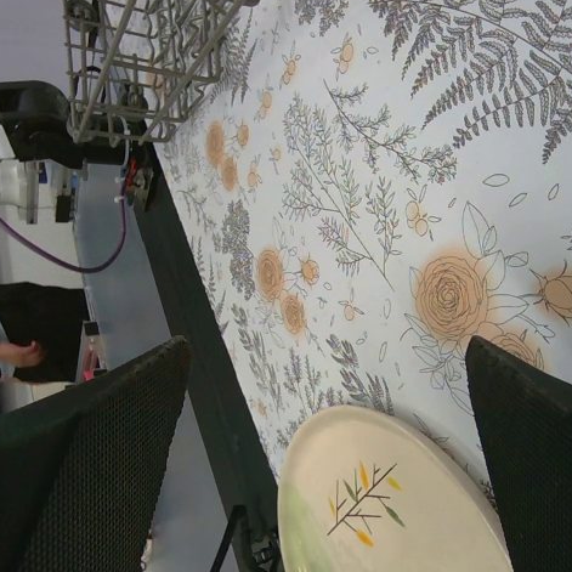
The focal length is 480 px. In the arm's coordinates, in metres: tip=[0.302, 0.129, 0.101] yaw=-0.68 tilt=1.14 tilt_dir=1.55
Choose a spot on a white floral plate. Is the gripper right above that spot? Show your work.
White floral plate: at (372, 496)
Going straight down, the gripper lands at: (497, 321)
Offset right in the picture ~ -0.074 m
Offset up in the picture ~ -0.107 m
Picture right, in the arm's axes = (cos(yaw), sin(yaw)) = (cos(-0.68), sin(-0.68)) = (0.778, -0.629)
Picture up, in the arm's axes = (-sin(yaw), cos(yaw)) = (0.629, 0.778)
Move = offset right * picture right + offset up * picture up = -0.074 * (0.778, -0.629) + (-0.107) * (0.629, 0.778) = (-0.125, -0.037) m
Target = tip + move = (0.302, 0.129) + (-0.125, -0.037) = (0.177, 0.092) m
Length of the move = sqrt((-0.125)**2 + (-0.037)**2) = 0.130 m
Lined up (within 0.02 m)? 0.130 >= 0.02, so no
